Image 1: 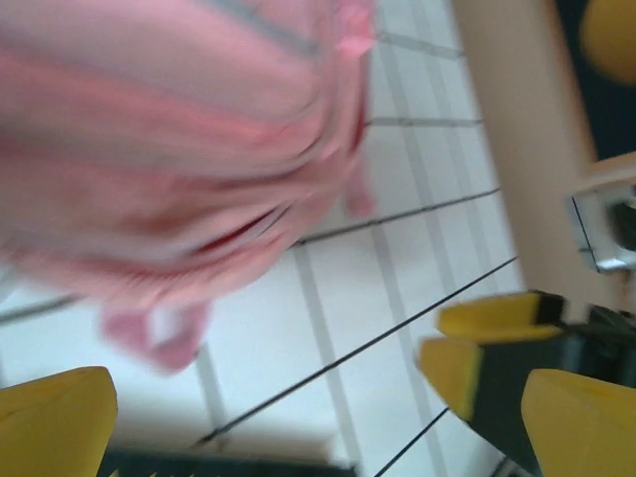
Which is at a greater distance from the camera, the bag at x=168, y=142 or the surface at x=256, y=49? surface at x=256, y=49
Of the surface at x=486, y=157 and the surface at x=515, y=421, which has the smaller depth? surface at x=515, y=421
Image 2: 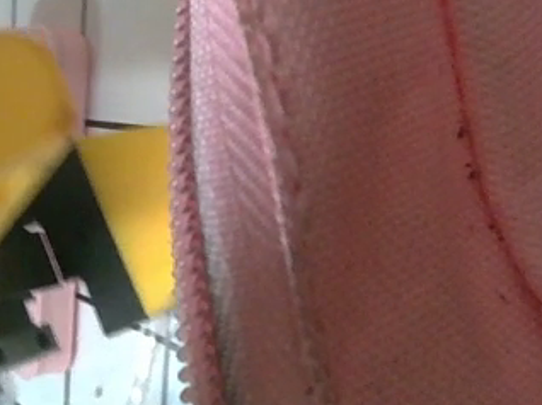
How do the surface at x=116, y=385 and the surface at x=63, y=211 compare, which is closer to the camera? surface at x=63, y=211
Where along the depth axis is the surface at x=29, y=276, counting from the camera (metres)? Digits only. 0.189
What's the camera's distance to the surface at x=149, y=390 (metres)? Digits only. 0.330
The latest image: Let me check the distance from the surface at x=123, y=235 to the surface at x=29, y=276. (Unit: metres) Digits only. 0.030
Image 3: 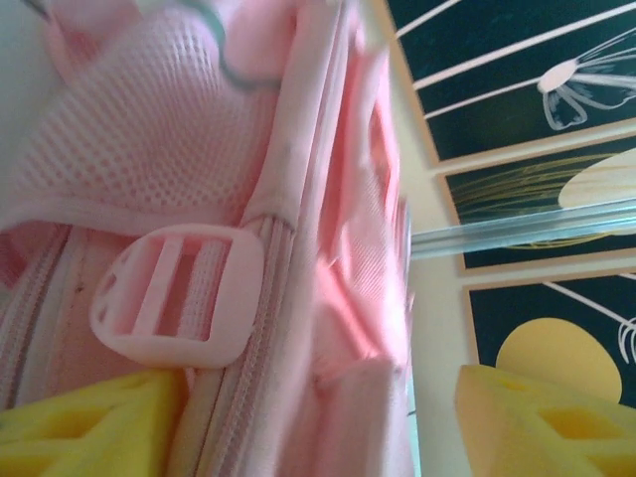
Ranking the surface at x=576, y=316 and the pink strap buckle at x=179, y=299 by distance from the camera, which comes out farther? surface at x=576, y=316
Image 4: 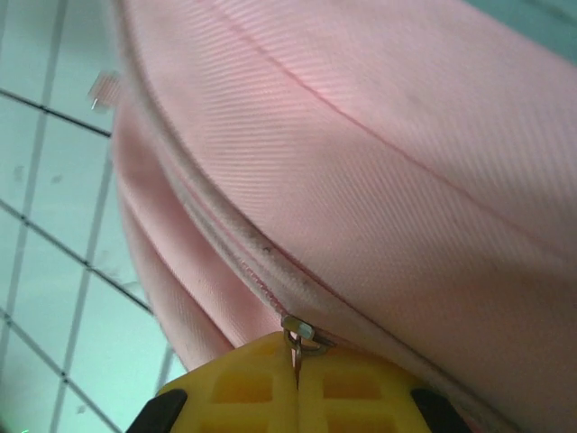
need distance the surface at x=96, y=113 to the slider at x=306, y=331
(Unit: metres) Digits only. 0.254
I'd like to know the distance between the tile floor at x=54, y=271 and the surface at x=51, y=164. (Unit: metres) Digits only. 0.089
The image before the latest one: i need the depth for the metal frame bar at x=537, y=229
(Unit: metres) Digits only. 0.718
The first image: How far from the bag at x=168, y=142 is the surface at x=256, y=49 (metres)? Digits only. 0.083
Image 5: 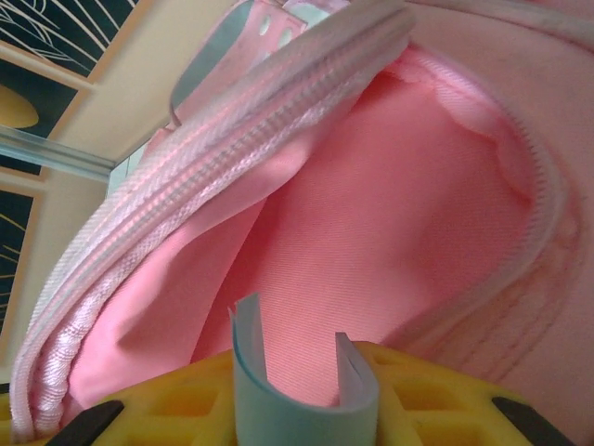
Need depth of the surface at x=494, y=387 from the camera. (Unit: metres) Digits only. 0.066
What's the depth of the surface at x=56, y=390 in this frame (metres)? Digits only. 0.098
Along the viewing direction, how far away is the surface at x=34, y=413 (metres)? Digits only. 0.100
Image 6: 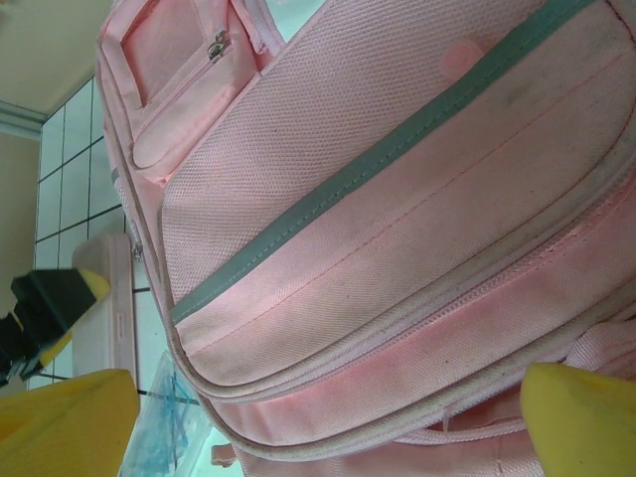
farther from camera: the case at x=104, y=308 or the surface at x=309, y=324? case at x=104, y=308
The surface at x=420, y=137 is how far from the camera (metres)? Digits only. 0.143
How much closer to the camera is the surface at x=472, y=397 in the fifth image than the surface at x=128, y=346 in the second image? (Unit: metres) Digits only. 0.281
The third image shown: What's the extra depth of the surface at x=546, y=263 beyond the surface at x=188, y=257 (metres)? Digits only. 0.618
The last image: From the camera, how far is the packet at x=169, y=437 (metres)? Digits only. 0.349
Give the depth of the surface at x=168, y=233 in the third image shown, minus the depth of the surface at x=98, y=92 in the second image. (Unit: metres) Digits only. -0.270
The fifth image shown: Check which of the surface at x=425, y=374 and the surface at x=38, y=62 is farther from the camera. surface at x=38, y=62
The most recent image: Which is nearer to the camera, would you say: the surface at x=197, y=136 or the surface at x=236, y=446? surface at x=236, y=446
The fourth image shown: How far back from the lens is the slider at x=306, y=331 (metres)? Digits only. 0.086
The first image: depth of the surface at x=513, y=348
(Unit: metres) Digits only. 0.168
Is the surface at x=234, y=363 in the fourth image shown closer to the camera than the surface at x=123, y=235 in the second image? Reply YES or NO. YES.
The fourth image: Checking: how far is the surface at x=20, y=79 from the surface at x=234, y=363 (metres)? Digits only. 0.369
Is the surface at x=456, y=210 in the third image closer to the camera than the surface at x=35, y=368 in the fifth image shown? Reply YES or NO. NO.
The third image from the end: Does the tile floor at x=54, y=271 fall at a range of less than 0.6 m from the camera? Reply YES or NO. YES.
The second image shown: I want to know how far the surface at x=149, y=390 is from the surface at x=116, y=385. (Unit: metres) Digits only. 0.032
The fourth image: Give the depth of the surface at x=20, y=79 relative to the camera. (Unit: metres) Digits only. 0.316
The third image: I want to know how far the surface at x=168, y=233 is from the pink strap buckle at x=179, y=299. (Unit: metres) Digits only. 0.016
